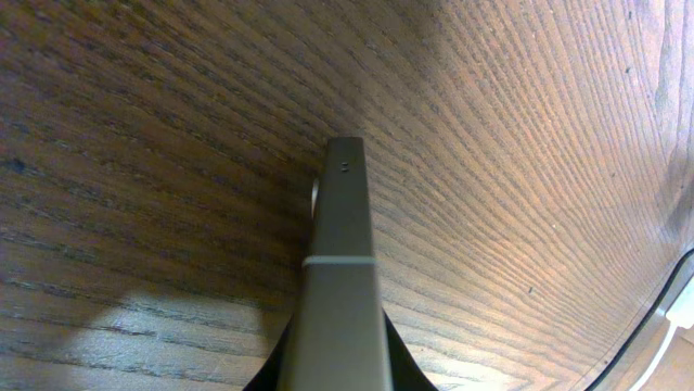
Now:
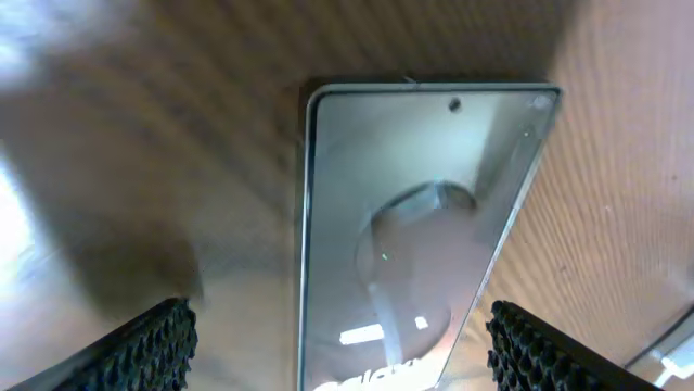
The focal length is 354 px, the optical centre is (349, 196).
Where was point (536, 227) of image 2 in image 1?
[484, 271]
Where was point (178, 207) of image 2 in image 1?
out of view
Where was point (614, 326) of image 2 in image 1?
[604, 310]
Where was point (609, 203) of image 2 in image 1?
[554, 221]
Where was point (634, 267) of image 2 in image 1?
[604, 258]
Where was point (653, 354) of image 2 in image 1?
[657, 312]
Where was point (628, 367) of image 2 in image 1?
[634, 334]
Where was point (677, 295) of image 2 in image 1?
[656, 260]
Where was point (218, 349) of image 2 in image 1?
out of view
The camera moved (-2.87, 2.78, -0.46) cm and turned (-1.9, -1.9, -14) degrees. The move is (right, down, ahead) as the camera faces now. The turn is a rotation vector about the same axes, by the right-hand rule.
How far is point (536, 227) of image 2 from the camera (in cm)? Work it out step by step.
In image 1: (484, 271)
Lens distortion: small
Corrected for the turn = (484, 271) rotated by (1.9, 1.9, 14) degrees = (475, 292)
Parallax in y = 292 - 227 = 65 px
Pixels from centre = 292 - 196 = 96 px
Depth = (focal length · move down - pixels from centre · move ahead) / parallax = (354 · 2.78 - 96 · (-0.46)) / 65 = (984.12 - (-44.16)) / 65 = 1028.28 / 65 = 15.8 cm
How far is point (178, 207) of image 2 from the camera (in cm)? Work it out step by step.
In image 1: out of view, so can't triangulate
Depth by eye ≈ 8.3 cm
